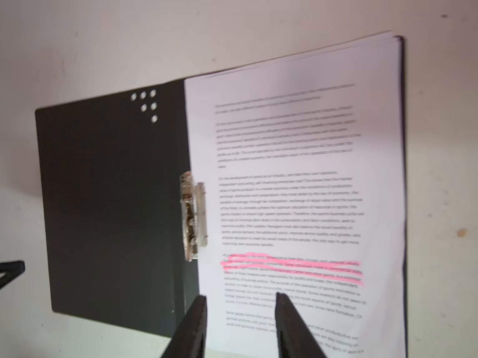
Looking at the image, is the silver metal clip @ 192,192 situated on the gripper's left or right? Left.
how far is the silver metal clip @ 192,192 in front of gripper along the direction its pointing About 16.5 cm.
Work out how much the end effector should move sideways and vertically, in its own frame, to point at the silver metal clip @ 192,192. 5.5 cm left, then 3.4 cm down.
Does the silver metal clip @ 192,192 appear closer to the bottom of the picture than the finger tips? No.
